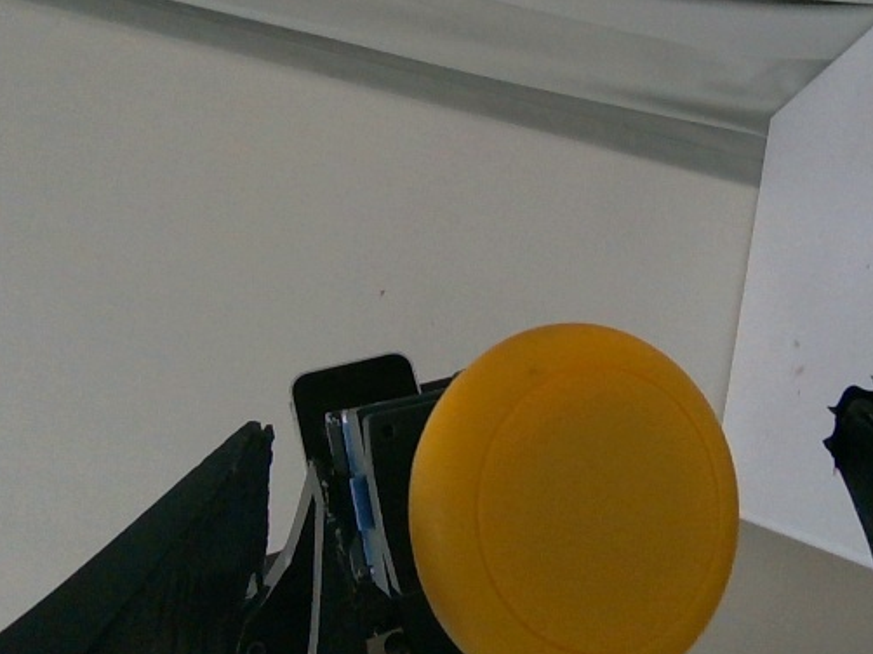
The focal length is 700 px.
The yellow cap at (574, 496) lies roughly 2.9 centimetres from the fingertips.
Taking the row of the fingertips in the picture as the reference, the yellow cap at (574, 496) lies below it.
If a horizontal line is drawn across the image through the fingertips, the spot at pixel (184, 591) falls below it.
